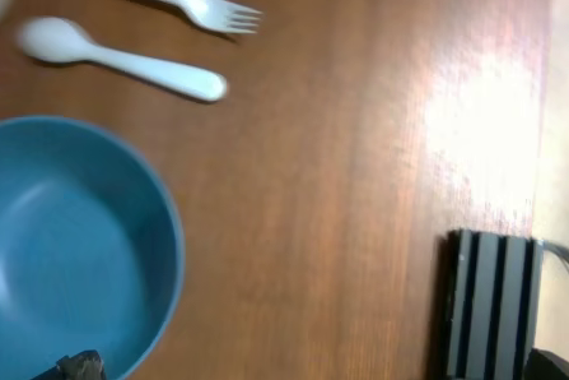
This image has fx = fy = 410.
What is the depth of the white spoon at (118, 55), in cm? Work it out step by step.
True size ≈ 15.8 cm
Opposite edges: (21, 31), (225, 82)
Size in the image = sqrt((225 - 21)^2 + (82 - 31)^2) = 210 px
Distance from the camera = focal length * true size / size in the image = 410 * 15.8 / 210 = 30.8 cm
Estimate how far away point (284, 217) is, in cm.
30.5
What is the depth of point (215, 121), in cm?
31.0
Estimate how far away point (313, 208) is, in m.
0.307
